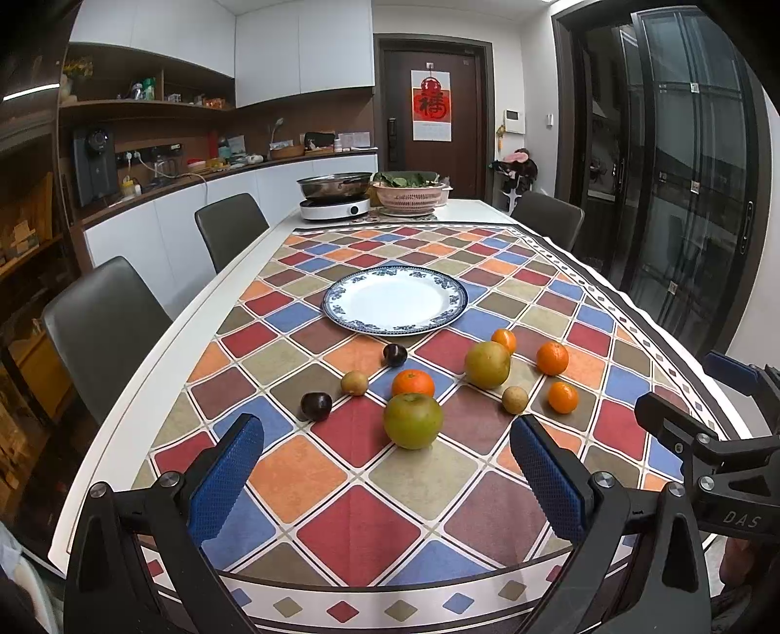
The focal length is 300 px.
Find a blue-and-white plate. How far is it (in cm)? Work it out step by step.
Location: (383, 300)
Opposite edges: (322, 300), (467, 300)
Apparent size = 467 - 322 = 145 px
Real size: about 21.6 cm
Depth = focal length * real size / apparent size = 300 * 21.6 / 145 = 44.7 cm
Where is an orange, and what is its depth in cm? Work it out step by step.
Location: (410, 382)
Opposite edges: (392, 382), (434, 383)
Apparent size = sqrt((434 - 392)^2 + (383 - 382)^2) = 42 px
Real size: about 3.9 cm
Depth = focal length * real size / apparent size = 300 * 3.9 / 42 = 27.9 cm
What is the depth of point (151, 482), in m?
0.193
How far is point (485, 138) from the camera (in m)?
2.050
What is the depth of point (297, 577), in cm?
14.9
